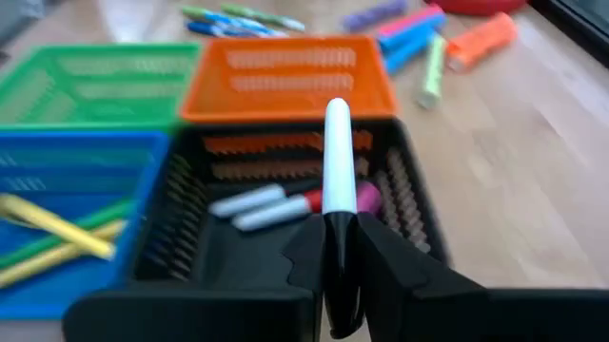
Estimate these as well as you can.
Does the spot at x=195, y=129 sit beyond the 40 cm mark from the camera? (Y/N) N
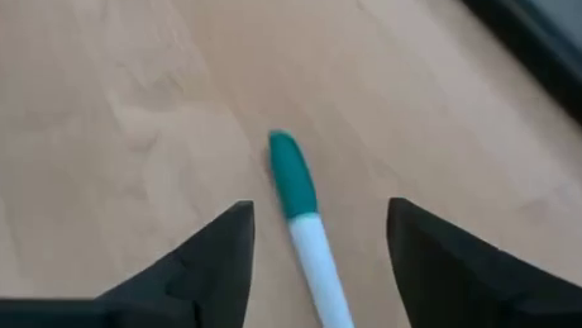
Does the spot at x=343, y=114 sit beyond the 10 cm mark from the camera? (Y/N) Y
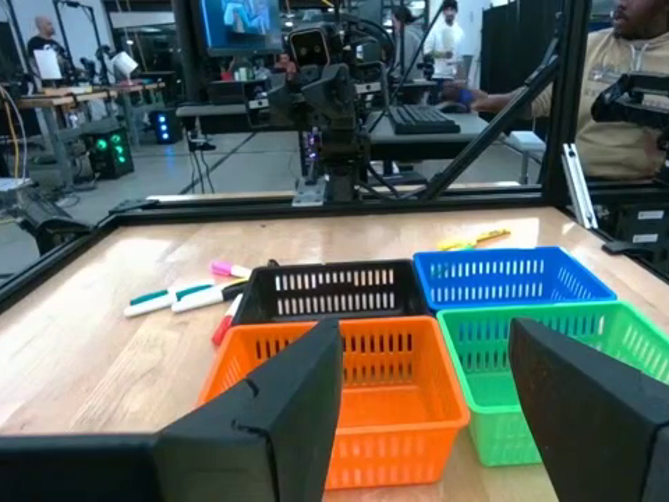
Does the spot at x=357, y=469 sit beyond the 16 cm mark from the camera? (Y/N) Y
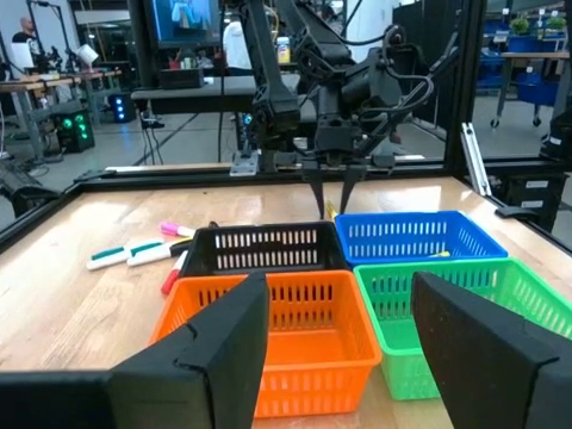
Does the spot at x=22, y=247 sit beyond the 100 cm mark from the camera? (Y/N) N
